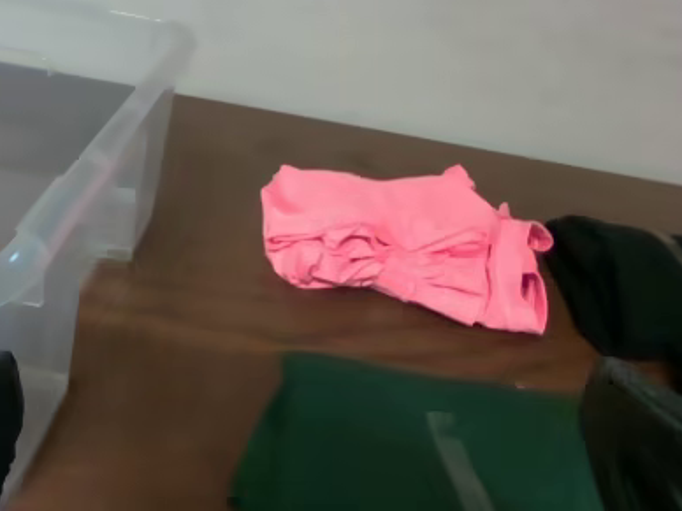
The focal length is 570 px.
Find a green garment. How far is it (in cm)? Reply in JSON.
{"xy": [377, 438], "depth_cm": 24.4}
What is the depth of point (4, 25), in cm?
37.4
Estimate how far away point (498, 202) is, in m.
0.54
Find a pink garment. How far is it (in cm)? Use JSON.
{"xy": [406, 237], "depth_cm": 39.9}
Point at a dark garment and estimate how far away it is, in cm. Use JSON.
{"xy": [649, 309], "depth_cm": 36.8}
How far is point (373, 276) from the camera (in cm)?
38.3
